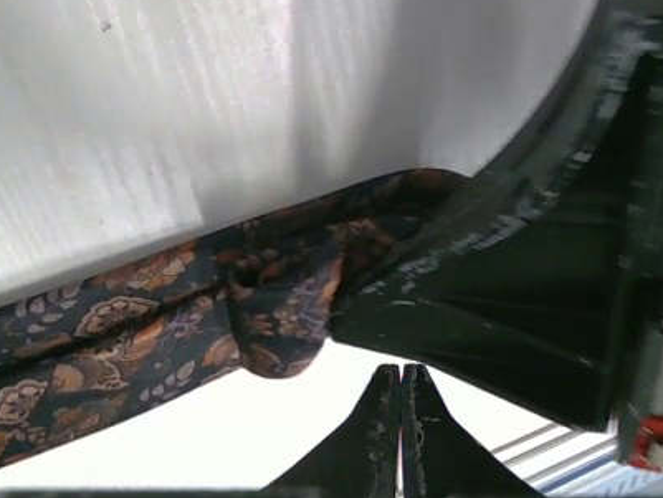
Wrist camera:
Input: Is the gap between the camera and the spot at pixel 43,306 smaller than 10 inches?
Output: Yes.
Input: Estimate the camera's range to the spot at pixel 458,60. In inches, please. No need to be exact.
Output: 7 inches.
Input: Is the camera more than 6.5 inches away from the spot at pixel 538,249?
Output: No.
Input: Could you estimate how far the spot at pixel 338,237 is from the camera, in inches? No need to be exact.
Output: 7 inches.
Input: how far between the spot at pixel 43,306 and the spot at pixel 442,308
In inches, please. No need to be exact.
Output: 4 inches.
Input: Tell me the distance from the viewpoint to the spot at pixel 133,179. In inches, please. No need to be exact.
Output: 6 inches.
Input: If I'm looking through this camera, how far away is the spot at pixel 248,48, in inches? No need to be exact.
Output: 6 inches.
